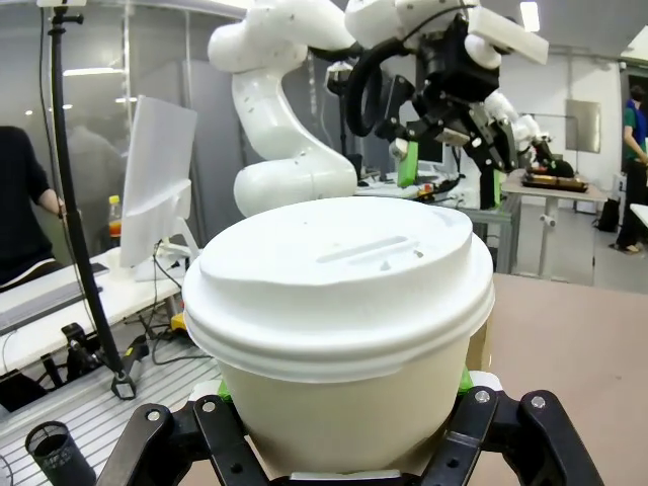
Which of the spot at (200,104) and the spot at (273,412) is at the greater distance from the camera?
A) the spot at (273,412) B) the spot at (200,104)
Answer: B
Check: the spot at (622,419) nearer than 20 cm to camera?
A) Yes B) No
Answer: B
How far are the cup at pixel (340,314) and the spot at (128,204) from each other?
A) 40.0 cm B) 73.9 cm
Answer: B
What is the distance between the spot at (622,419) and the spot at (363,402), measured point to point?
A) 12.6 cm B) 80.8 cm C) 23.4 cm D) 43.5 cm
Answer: D
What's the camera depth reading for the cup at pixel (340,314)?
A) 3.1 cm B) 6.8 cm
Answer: B
